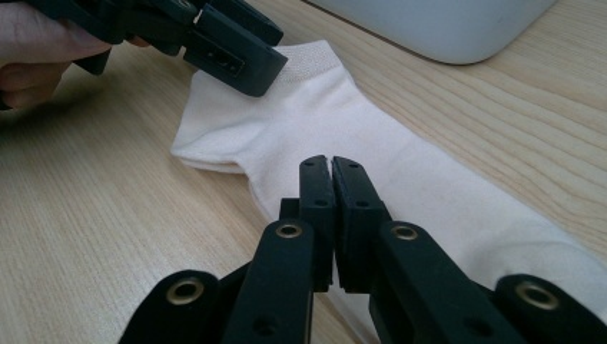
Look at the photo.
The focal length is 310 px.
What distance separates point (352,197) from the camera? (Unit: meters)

~0.077 m

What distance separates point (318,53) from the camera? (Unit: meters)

~0.148 m

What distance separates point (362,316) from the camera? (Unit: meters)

~0.100 m

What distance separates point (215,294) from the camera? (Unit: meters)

~0.055 m

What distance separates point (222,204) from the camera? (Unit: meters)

~0.138 m

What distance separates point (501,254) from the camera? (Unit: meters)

~0.090 m

